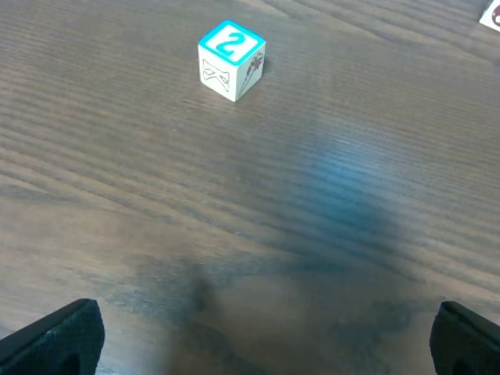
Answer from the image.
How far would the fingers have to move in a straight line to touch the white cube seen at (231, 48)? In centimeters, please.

16.2

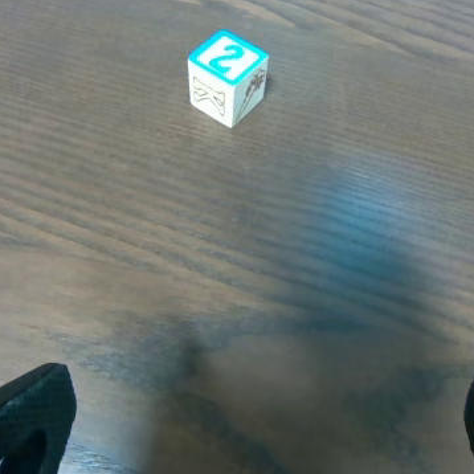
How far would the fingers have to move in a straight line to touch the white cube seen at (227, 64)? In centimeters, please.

16.2

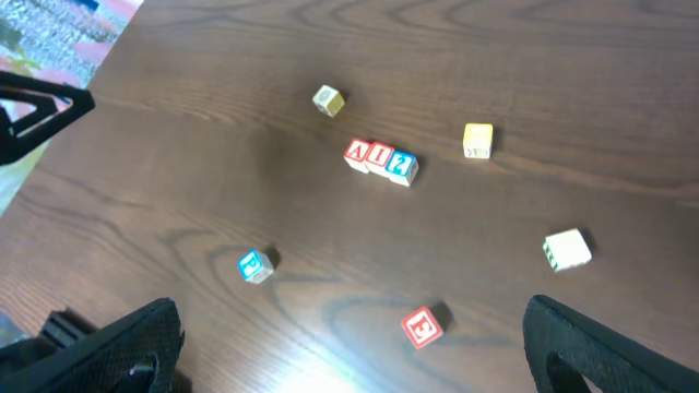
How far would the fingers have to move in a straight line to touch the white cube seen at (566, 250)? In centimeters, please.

32.4

